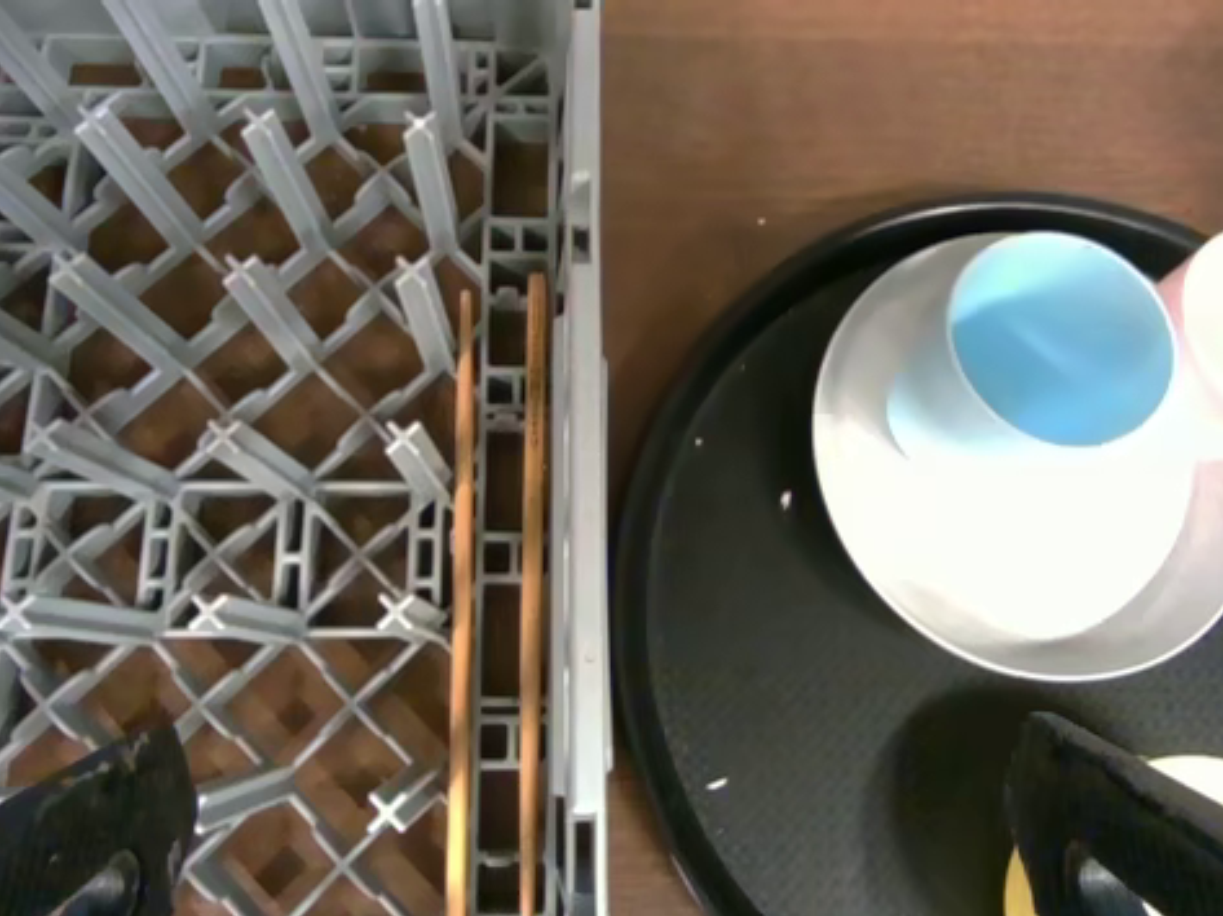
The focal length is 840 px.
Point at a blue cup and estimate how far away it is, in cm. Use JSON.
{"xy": [1038, 371], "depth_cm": 30.8}
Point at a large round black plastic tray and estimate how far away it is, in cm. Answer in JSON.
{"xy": [820, 736], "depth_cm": 32.4}
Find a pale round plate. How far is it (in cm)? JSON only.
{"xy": [1061, 567], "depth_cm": 34.4}
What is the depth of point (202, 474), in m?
0.325
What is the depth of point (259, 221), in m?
0.358
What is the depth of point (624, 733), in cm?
31.5
